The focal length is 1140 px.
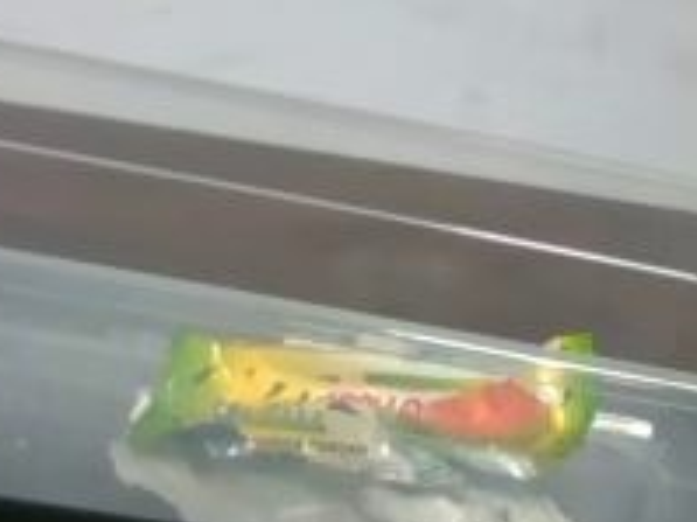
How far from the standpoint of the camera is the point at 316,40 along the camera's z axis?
0.596m

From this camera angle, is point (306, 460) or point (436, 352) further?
point (306, 460)

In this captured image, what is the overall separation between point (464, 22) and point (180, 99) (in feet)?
0.730

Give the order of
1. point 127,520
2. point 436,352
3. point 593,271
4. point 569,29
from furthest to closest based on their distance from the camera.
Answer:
point 569,29
point 593,271
point 127,520
point 436,352

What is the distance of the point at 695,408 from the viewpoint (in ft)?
0.850

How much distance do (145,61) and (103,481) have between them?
336 millimetres

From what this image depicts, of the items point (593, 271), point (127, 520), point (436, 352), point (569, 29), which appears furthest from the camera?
point (569, 29)

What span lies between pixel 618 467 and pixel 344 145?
15.4 centimetres

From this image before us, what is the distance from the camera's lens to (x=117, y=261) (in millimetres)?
426

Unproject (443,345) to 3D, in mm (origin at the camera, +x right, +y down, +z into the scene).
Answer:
(22, 19, 267)

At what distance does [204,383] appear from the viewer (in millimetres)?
298

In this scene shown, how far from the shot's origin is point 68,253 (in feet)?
1.401

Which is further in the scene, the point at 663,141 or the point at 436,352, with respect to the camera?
the point at 663,141

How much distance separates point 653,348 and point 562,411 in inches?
4.82

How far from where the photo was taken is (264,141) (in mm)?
397

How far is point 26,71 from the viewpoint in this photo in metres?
0.408

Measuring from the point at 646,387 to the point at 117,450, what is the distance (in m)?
0.135

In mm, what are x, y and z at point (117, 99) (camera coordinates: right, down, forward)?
(-71, -51, 404)

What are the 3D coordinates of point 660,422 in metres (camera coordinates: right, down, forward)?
(0.076, 0.039, 0.271)

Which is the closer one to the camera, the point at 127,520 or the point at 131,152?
the point at 127,520

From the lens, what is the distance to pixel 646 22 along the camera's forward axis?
56.8cm

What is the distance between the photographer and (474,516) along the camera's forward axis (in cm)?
30.9

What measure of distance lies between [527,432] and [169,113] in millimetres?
174
